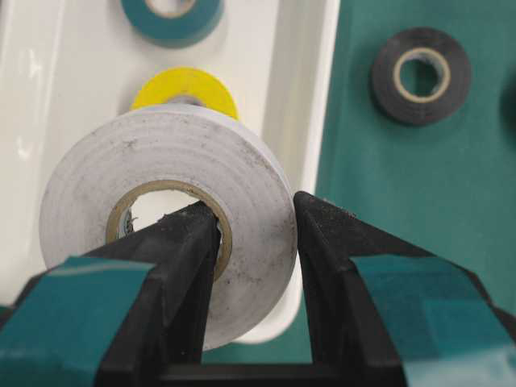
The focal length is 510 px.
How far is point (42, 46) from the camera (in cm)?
37.2
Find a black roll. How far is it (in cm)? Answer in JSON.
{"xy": [430, 46], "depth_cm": 35.1}
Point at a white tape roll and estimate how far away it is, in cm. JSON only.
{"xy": [196, 147], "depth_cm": 13.5}
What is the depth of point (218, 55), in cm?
37.6
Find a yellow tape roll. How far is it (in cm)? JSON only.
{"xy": [181, 84], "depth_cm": 35.4}
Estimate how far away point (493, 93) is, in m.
0.37
